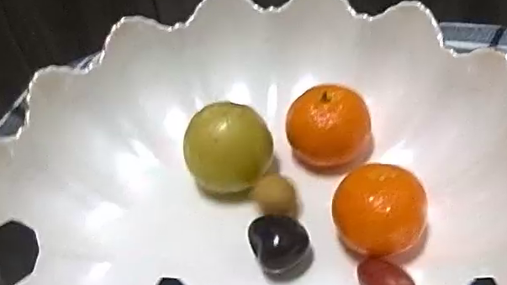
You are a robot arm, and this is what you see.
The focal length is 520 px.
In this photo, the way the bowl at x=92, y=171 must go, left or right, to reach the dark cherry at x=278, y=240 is right.
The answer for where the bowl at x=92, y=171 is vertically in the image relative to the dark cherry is up.
